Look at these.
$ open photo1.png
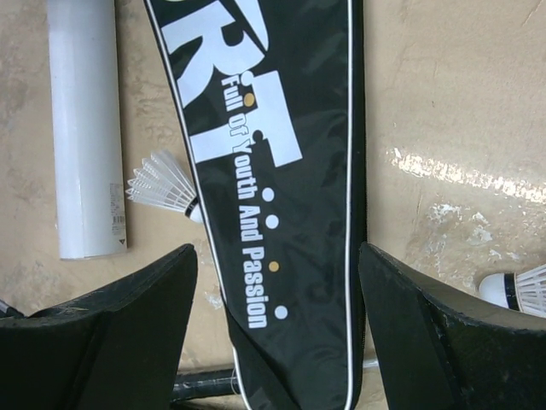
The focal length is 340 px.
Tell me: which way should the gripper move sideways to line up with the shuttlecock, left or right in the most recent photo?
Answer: Left
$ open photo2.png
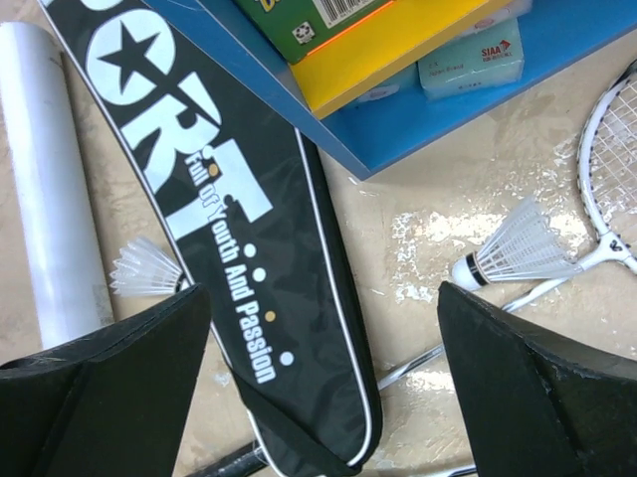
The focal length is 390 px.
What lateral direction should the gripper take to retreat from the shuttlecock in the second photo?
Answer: Right
